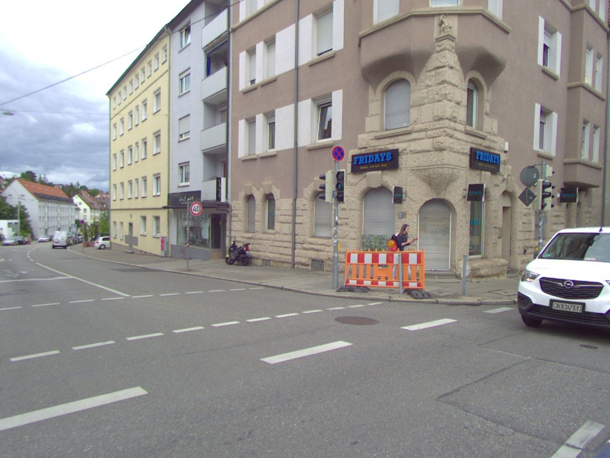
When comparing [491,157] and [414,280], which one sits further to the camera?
[491,157]

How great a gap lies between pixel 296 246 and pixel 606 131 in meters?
16.4

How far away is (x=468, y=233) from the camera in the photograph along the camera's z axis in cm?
1355

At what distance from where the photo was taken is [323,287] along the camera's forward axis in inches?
474

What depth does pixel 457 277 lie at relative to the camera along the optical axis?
43.2 feet

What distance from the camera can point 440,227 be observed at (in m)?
13.5

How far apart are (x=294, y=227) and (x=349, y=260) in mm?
6110

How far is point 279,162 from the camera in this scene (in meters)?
18.5

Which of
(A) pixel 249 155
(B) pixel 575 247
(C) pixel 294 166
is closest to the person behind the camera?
(B) pixel 575 247

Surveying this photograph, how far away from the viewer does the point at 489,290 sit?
11.5m

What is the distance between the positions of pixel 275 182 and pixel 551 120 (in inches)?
468

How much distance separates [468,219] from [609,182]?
18439mm

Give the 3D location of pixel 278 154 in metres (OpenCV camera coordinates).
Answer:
(-1.16, -3.11, 18.43)

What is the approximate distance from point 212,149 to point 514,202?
1467cm

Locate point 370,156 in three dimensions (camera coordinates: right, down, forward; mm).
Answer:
(2165, -2321, 14277)

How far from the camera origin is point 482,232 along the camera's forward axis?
15.0 metres

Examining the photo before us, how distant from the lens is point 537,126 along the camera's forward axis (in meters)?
17.1

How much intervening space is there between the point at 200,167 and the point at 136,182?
1361 cm

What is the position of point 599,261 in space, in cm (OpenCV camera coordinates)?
(471, 51, 710)

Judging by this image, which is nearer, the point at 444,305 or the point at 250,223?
the point at 444,305

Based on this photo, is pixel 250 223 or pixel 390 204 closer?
pixel 390 204

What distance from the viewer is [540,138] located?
1739 cm

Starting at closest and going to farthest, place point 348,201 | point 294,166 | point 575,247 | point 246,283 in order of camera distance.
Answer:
point 575,247 → point 246,283 → point 348,201 → point 294,166
